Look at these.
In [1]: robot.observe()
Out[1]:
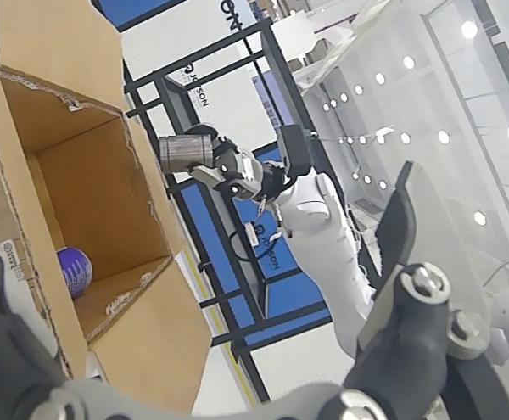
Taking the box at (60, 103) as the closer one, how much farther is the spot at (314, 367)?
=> 3.06 m
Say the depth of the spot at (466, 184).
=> 5.93 m
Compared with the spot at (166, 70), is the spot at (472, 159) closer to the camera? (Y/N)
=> N
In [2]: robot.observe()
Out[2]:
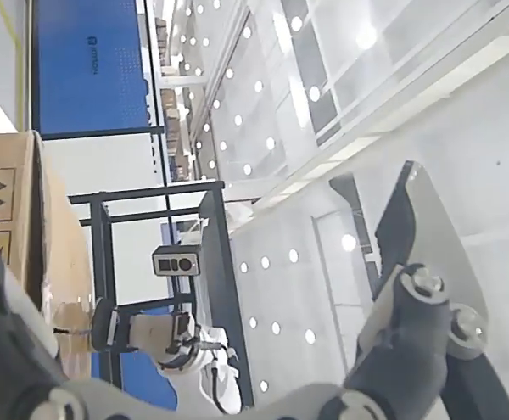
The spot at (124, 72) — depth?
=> 3.37 m
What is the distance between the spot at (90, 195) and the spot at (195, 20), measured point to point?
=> 5.15 m
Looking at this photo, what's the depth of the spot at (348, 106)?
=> 5.39 m
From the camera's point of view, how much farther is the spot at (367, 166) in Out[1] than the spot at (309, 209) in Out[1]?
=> 5.70 m
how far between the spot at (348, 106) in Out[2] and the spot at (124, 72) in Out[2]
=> 3.13 m
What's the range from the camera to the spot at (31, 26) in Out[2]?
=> 3.19 m
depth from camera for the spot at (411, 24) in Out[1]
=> 5.42 m
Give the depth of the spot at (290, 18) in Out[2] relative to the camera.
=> 5.22 m
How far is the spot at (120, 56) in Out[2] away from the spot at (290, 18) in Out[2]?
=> 2.77 m
